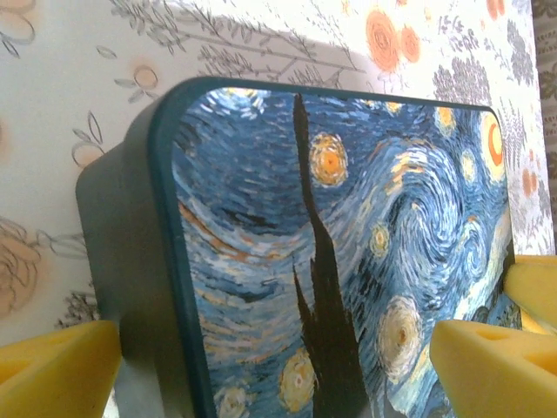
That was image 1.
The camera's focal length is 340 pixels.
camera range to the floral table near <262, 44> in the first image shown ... 16.5cm
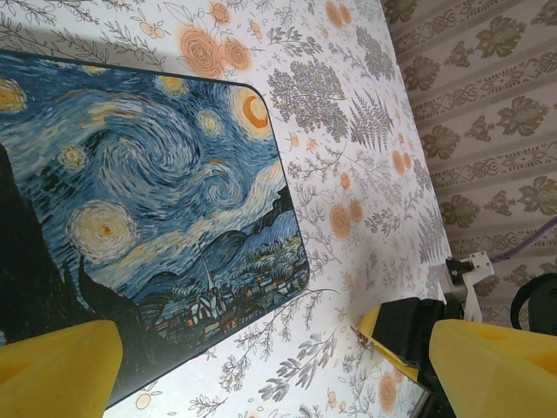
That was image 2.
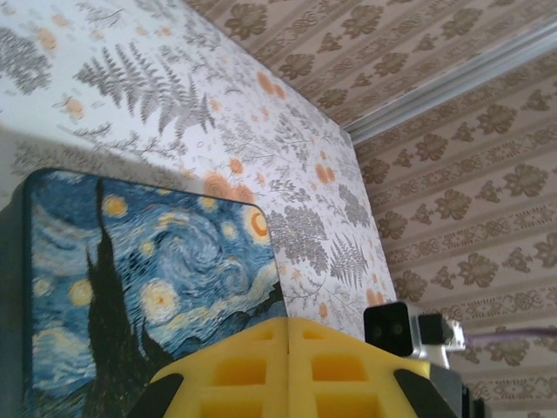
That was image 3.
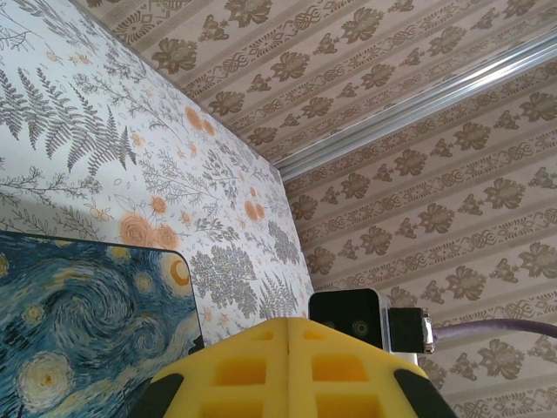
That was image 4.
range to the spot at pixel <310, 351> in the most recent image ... 7.1cm
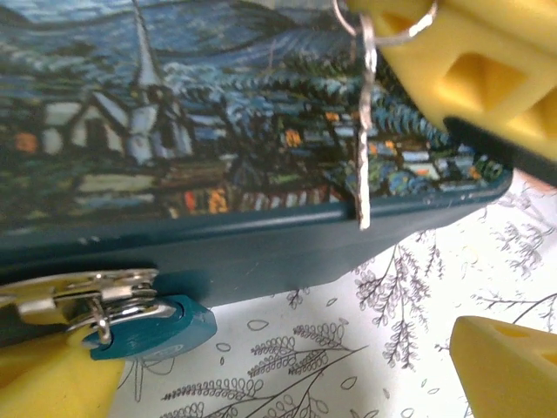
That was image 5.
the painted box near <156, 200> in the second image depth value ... 14.5cm
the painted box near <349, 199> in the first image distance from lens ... 8.1cm
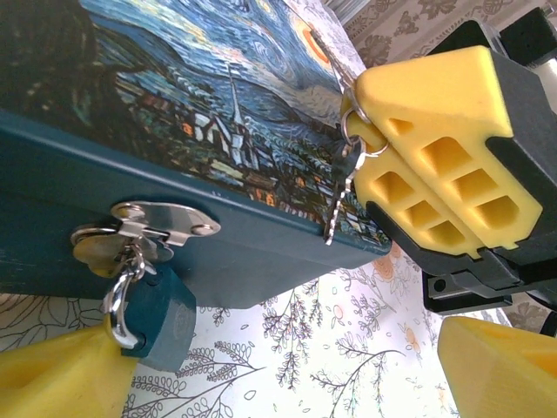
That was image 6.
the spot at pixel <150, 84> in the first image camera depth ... 12.7cm
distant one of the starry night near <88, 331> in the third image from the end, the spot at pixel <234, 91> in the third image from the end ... the spot at pixel <234, 91> in the third image from the end
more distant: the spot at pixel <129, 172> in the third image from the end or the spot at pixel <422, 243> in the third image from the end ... the spot at pixel <422, 243> in the third image from the end
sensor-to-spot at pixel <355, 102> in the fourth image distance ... 74.2cm
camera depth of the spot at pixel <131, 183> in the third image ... 19.0cm
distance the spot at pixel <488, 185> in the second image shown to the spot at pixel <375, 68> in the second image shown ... 30.5cm
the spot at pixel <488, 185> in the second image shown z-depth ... 62.5cm
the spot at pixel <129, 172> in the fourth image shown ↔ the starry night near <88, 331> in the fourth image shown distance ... 22.1cm
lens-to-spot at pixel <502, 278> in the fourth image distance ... 63.7cm
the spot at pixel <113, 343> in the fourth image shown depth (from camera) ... 18.1cm
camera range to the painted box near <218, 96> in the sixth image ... 8.3cm
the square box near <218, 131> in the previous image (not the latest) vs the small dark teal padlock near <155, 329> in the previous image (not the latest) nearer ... the square box
